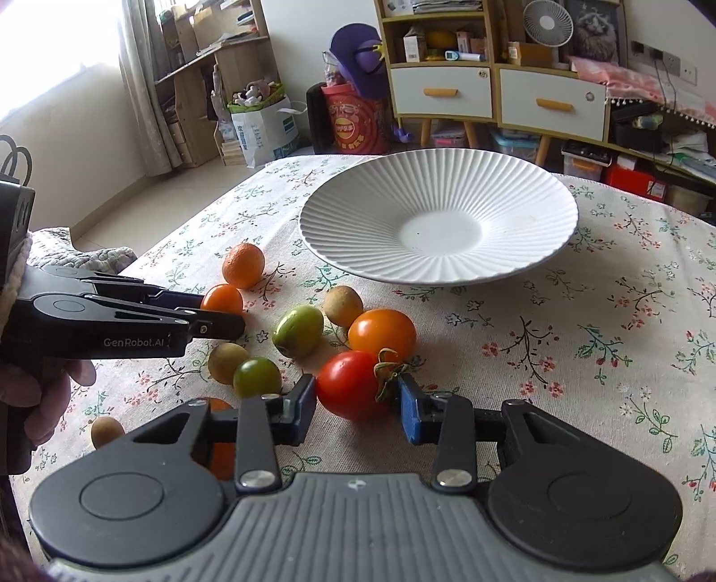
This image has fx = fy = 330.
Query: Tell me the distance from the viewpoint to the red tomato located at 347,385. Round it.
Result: 0.14 m
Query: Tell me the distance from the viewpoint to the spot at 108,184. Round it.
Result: 1.68 m
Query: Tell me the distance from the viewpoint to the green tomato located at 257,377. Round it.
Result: 0.17 m
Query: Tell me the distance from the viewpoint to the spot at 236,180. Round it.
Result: 1.48 m
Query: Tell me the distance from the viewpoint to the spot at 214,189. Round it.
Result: 1.47 m
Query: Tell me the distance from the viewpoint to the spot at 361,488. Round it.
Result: 0.05 m
